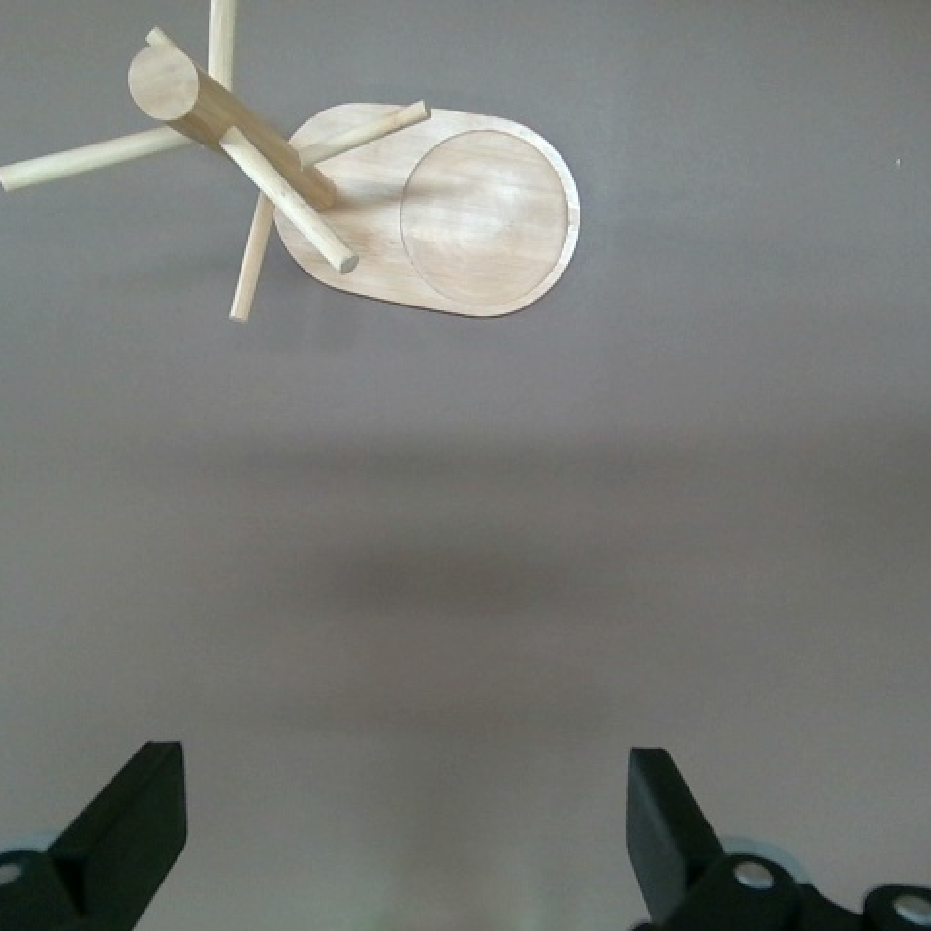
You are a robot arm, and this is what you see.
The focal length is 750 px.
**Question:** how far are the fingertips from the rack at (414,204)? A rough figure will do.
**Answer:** 44 centimetres.

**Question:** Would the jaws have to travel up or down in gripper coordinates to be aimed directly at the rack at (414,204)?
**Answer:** Up.

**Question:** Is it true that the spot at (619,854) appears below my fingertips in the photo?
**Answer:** Yes.

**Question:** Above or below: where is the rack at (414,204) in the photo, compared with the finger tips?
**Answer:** Above.

